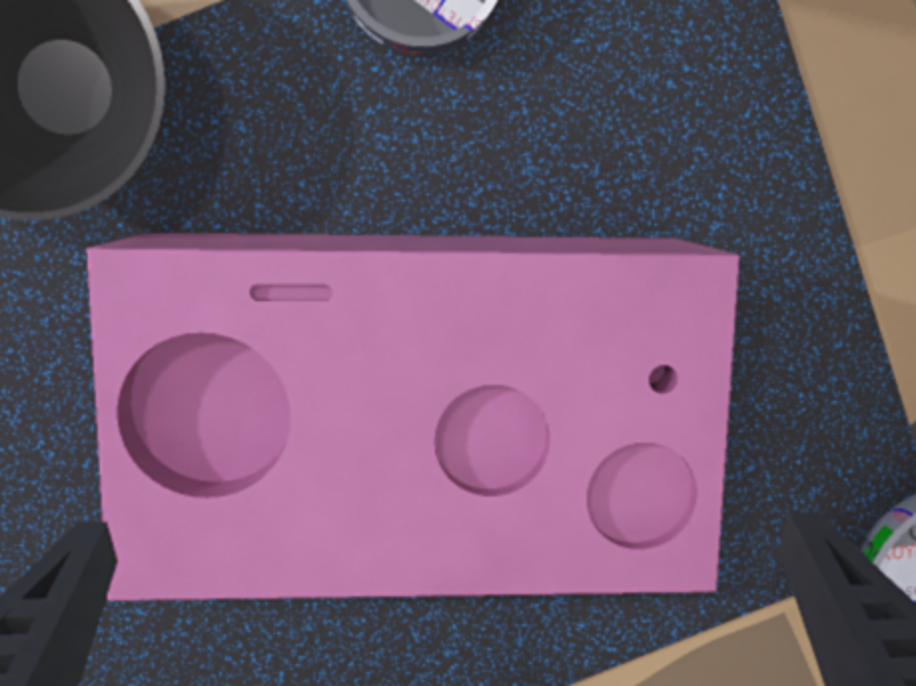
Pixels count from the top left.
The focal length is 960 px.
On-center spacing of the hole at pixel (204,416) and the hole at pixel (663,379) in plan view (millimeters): 141 mm
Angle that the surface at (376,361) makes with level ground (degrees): 0 degrees
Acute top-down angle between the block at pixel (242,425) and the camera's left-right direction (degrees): 1 degree
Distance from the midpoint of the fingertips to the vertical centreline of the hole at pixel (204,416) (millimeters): 70 mm
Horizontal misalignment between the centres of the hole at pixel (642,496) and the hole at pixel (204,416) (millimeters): 139 mm
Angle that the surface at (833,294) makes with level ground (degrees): 0 degrees
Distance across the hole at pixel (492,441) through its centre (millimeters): 36 mm
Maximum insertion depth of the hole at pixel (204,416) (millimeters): 16 mm
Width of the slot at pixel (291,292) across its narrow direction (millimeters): 5 mm
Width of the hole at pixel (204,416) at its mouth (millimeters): 52 mm
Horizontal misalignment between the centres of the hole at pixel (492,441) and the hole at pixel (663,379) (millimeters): 57 mm
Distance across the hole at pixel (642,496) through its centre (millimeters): 36 mm
